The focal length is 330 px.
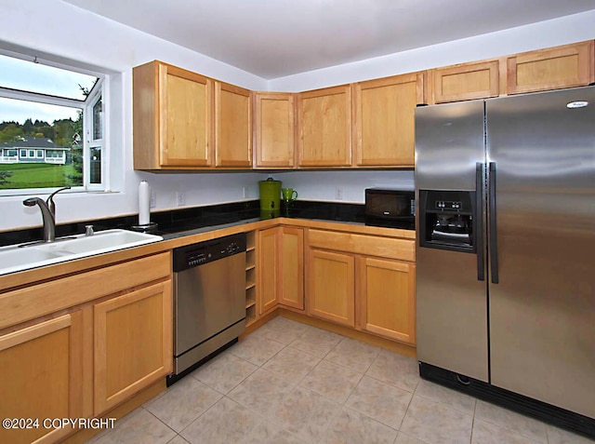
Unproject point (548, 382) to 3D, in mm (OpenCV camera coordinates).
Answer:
(1355, 862, 1785)

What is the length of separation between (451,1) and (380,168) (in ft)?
3.90

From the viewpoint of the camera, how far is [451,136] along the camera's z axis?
1991 mm

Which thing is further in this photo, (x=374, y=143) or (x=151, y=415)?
(x=374, y=143)

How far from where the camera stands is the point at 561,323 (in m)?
1.74

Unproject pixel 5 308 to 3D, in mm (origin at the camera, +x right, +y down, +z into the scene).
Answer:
(-1177, 348, 1334)

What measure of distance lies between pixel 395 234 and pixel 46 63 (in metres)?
2.58

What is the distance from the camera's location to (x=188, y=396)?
205 cm

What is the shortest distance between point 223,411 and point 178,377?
0.46 m

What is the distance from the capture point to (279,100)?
3104mm

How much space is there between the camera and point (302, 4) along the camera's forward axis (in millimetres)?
2088

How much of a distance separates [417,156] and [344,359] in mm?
1544

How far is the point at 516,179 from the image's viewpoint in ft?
5.94

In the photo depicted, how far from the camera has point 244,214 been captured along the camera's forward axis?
327 cm

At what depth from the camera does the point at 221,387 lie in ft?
6.99

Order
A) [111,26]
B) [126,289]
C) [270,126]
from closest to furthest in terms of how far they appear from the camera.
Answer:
[126,289], [111,26], [270,126]

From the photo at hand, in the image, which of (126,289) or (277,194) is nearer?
(126,289)

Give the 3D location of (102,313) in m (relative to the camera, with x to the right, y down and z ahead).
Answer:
(-1.00, 0.47, 1.70)

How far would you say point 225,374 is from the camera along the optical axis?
2273mm

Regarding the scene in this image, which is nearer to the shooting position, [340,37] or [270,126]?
[340,37]

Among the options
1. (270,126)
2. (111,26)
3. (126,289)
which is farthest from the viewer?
(270,126)

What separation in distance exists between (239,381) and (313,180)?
2064 mm

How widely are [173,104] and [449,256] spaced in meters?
2.09
